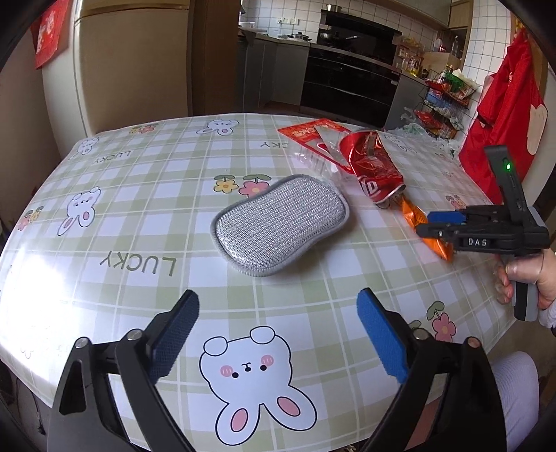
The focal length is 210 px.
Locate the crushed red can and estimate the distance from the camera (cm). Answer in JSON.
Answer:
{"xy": [375, 174], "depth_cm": 25.5}

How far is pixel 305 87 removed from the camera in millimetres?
1772

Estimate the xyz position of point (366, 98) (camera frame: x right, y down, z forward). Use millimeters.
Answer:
(888, -1299, 1677)

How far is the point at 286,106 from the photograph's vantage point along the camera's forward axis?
1.965 m

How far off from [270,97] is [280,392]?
234.4cm

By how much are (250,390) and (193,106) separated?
1019 millimetres

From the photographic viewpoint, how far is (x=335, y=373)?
0.444ft

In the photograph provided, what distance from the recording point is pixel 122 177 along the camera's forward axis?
0.265 m

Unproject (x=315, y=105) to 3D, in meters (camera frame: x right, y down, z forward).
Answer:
(0.401, -1.285, 1.898)

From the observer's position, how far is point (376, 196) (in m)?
0.248

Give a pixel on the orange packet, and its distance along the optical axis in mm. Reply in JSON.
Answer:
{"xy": [414, 217], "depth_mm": 251}

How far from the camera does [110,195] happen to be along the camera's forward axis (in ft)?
0.774

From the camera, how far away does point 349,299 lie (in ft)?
0.591

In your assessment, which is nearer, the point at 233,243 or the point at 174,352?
the point at 174,352

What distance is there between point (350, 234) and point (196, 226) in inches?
6.73

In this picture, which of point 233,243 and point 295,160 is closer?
point 233,243

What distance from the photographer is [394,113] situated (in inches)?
64.58

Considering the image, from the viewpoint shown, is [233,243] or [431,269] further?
[431,269]

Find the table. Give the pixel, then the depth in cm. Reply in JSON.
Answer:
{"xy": [146, 223], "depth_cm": 21.3}

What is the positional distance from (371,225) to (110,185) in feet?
1.244
